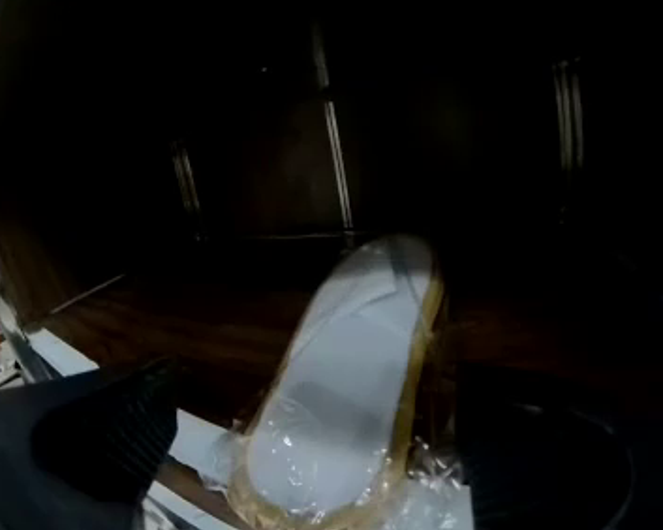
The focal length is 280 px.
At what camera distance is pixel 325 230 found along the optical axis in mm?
508

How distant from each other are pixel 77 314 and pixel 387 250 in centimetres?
42.1

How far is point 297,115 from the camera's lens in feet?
1.41

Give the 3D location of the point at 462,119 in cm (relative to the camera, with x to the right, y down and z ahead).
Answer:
(19.4, -20.5, 36.0)

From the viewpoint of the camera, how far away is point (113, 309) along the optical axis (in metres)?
0.33

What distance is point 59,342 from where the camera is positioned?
241mm

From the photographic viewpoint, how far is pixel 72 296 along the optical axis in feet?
1.19

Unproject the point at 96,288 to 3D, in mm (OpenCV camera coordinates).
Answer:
(-402, 53, 405)

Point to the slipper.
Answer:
[346, 391]

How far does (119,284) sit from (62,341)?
20.1 centimetres

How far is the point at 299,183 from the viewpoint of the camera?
48.6 cm

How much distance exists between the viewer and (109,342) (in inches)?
9.83

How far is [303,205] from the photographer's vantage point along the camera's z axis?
1.645 feet
